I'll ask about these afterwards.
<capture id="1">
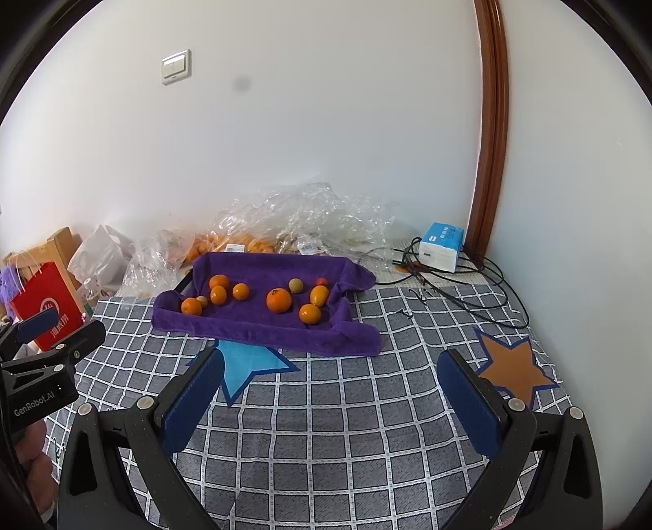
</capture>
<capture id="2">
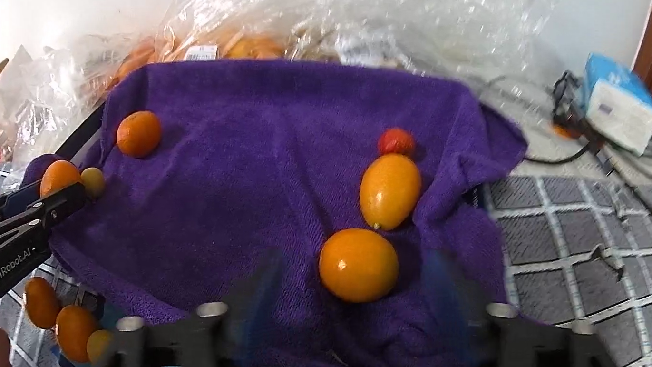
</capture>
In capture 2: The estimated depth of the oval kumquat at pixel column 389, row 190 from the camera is 14 cm.
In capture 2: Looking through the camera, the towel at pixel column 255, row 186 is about 17 cm away.
